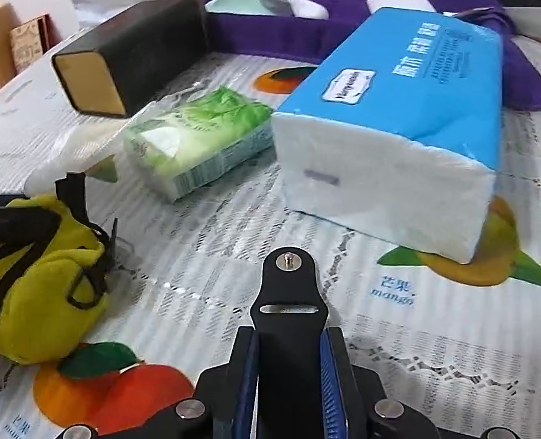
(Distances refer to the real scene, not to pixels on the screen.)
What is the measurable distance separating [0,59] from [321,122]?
1.056 m

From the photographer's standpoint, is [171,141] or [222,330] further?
[171,141]

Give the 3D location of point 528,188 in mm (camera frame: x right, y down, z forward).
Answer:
(140, -19, 167)

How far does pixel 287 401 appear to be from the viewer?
0.110 metres

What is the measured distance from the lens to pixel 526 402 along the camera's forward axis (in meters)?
0.098

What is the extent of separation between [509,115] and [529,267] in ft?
0.429

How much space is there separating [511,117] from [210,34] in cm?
26.1

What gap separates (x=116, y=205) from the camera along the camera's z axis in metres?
0.198

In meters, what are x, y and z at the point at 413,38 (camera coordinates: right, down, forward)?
(0.073, -0.096, 0.167)

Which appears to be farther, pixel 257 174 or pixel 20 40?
pixel 20 40

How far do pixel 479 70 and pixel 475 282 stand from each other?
9.7cm

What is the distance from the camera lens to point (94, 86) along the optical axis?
253 mm

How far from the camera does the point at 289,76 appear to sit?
27.1cm

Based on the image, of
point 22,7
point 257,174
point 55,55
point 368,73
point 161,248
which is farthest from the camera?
point 22,7

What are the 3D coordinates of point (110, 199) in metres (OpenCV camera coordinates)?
(-0.093, -0.013, 0.202)

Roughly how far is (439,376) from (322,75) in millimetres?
129

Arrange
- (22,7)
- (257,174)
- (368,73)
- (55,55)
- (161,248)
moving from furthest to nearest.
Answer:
1. (22,7)
2. (55,55)
3. (257,174)
4. (161,248)
5. (368,73)

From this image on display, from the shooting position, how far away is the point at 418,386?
11.3 centimetres

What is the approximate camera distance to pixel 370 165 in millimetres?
133

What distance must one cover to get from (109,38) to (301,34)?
148mm

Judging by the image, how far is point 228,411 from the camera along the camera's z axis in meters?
0.076

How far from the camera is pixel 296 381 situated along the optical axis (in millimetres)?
114

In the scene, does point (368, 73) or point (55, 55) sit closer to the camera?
point (368, 73)
